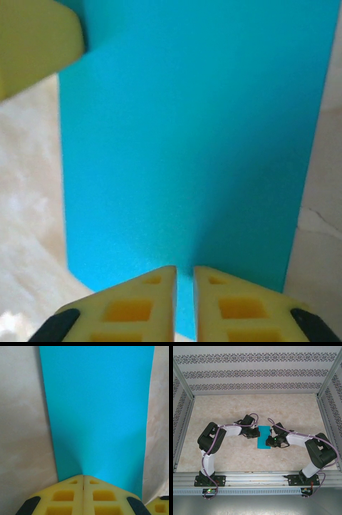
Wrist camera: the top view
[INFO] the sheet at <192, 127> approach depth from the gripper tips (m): 0.016
